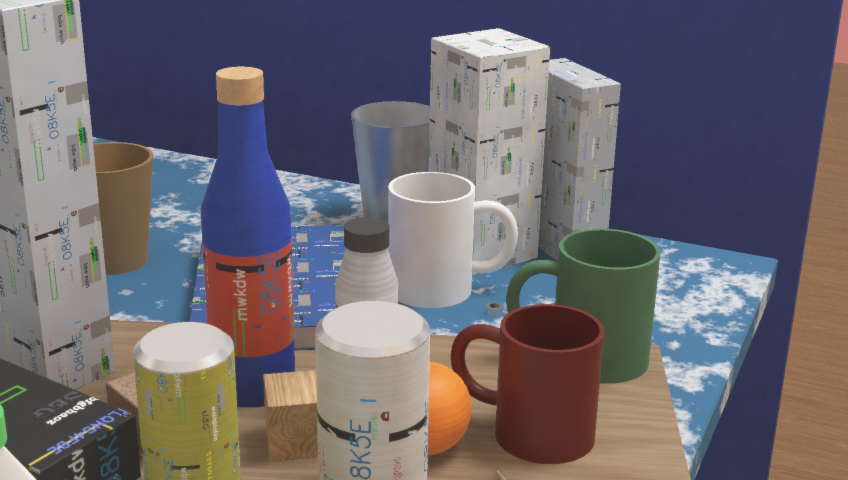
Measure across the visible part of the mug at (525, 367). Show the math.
Physical span ≈ 10.1 cm
Edges: (518, 457), (530, 305)
Apparent span = √((530 - 518)² + (457 - 305)²) = 152 px
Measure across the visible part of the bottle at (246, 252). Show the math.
Physical span ≈ 23.6 cm
Edges: (240, 67), (252, 407)
Apparent span = √((252 - 240)² + (407 - 67)²) = 340 px
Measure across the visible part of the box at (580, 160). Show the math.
Physical span ≈ 6.2 cm
Edges: (544, 158), (613, 162)
Apparent span = √((613 - 544)² + (162 - 158)²) = 69 px
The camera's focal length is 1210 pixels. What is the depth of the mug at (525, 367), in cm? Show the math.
Depth = focal length × physical span / apparent span = 1210 × 10.1 / 152 = 80.4 cm
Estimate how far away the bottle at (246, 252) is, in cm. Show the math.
Depth = focal length × physical span / apparent span = 1210 × 23.6 / 340 = 84.0 cm
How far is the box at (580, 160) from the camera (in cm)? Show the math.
Depth = focal length × physical span / apparent span = 1210 × 6.2 / 69 = 108.7 cm
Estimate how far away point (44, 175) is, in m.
0.786
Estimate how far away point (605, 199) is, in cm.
104.4
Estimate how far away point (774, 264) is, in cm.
107.7
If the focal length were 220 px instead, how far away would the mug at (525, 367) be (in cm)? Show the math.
Depth = focal length × physical span / apparent span = 220 × 10.1 / 152 = 14.6 cm
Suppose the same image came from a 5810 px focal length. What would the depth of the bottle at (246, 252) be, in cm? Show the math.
Depth = focal length × physical span / apparent span = 5810 × 23.6 / 340 = 403.3 cm
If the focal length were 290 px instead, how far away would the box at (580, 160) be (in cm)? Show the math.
Depth = focal length × physical span / apparent span = 290 × 6.2 / 69 = 26.1 cm
